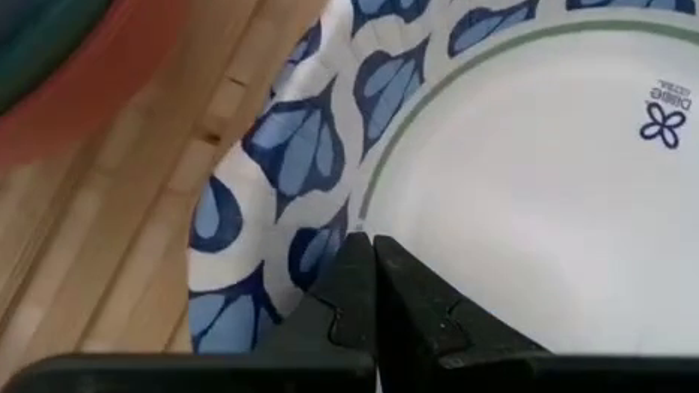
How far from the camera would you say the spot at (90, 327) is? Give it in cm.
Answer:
15.8
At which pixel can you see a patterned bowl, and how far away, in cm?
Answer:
(560, 141), 14.1 centimetres
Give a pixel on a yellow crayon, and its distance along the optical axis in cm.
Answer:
not visible
